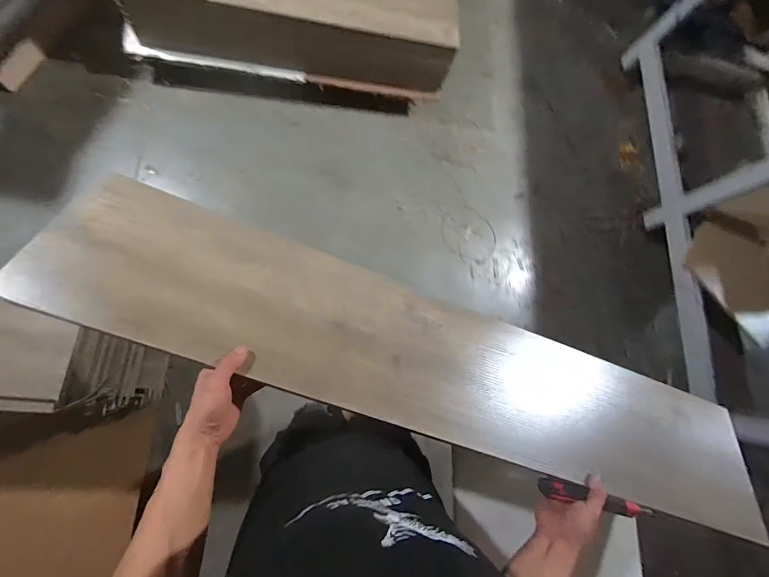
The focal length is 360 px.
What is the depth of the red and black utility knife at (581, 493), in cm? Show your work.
Edges: (537, 484), (652, 511)
Actual size across the line of sight: about 18.3 cm
Size in pixels = sqrt((652 - 537)^2 + (511 - 484)^2) = 118 px
Depth = focal length * actual size / size in pixels = 360 * 18.3 / 118 = 55.8 cm
